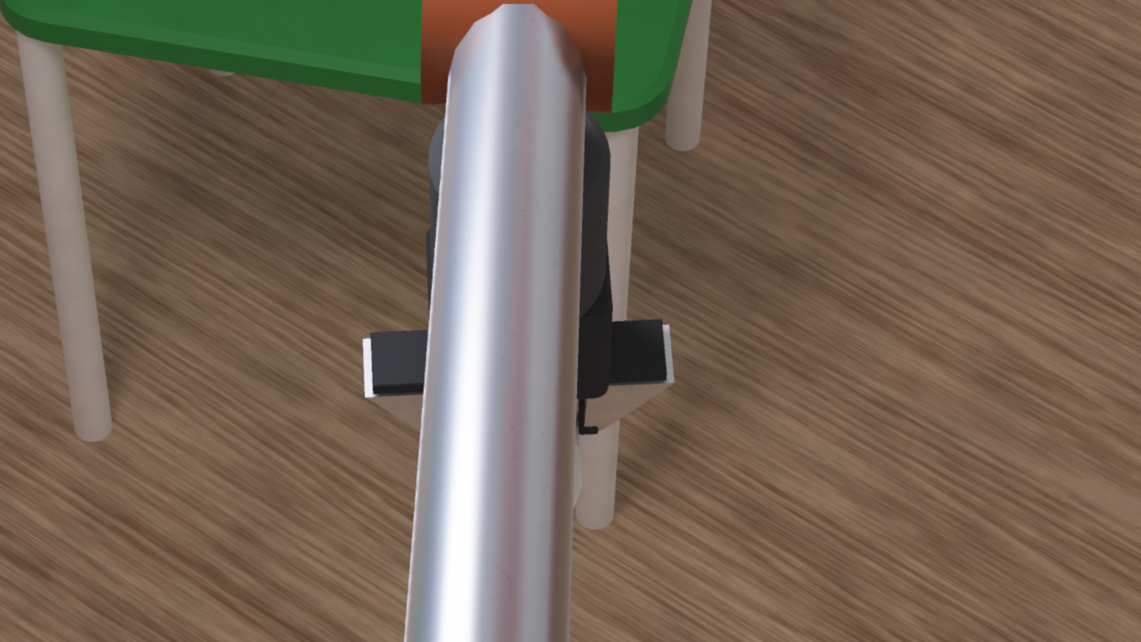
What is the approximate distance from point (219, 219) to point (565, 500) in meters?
1.790

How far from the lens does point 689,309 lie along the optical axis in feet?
8.379

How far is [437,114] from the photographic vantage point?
2.674m

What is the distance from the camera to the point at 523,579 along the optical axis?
0.801m

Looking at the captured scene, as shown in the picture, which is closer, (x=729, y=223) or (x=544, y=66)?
(x=544, y=66)

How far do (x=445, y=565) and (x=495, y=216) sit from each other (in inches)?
4.95

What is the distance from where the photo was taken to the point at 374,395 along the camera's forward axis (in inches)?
45.35

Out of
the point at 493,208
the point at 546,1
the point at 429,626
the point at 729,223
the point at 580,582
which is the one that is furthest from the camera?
the point at 729,223

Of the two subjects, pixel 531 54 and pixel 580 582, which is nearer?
pixel 531 54

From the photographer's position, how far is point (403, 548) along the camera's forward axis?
240.5cm

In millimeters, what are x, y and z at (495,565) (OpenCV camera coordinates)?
(-18, 59, 802)

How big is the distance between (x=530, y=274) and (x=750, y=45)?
1.872m

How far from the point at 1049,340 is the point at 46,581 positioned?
781mm

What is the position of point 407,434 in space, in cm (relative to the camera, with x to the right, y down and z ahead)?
(-12.2, 8.5, 247.0)

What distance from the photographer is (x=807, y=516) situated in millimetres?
2434

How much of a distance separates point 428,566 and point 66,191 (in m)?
1.471

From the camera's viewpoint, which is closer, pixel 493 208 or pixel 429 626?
pixel 429 626

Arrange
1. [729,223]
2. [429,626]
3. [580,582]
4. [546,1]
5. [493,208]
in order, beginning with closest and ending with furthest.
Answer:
1. [429,626]
2. [493,208]
3. [546,1]
4. [580,582]
5. [729,223]

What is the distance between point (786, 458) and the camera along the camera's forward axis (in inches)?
97.10

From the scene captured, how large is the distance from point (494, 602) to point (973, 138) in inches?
75.77

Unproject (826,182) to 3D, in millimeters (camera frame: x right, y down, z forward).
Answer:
(204, -111, 2640)

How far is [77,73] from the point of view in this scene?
2.691 metres

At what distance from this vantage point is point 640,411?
8.171 feet
